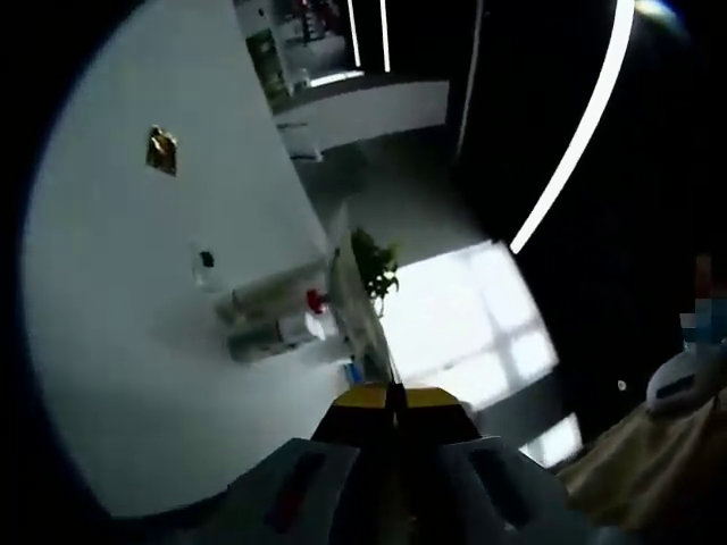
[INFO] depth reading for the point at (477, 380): 7.2 ft
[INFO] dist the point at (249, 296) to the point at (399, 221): 9.0 ft
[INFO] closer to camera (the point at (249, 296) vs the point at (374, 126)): The point at (249, 296)
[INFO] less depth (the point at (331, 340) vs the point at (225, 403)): The point at (225, 403)
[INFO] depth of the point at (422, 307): 8.3 ft
